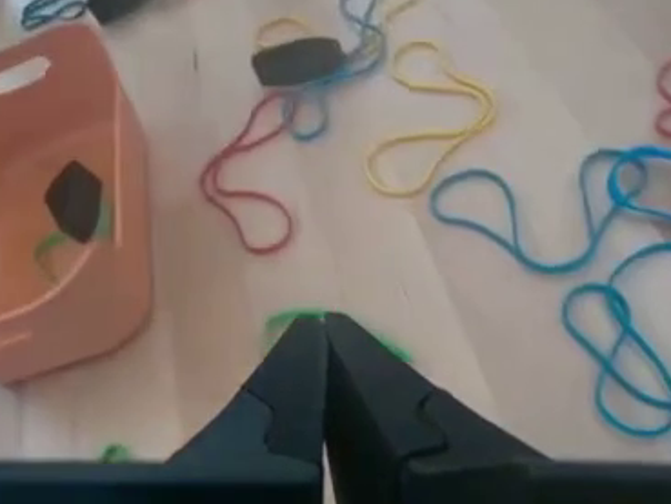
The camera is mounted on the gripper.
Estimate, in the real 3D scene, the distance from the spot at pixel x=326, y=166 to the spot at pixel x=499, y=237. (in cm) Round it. 10 centimeters
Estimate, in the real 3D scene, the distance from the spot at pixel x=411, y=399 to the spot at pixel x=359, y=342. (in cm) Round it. 2 centimeters
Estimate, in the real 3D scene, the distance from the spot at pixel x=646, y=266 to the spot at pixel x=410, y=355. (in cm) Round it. 11 centimeters
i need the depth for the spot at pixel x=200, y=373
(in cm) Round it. 29 centimeters
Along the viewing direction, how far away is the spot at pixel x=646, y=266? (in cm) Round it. 27 centimeters
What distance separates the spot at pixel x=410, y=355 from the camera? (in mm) 273 millimeters
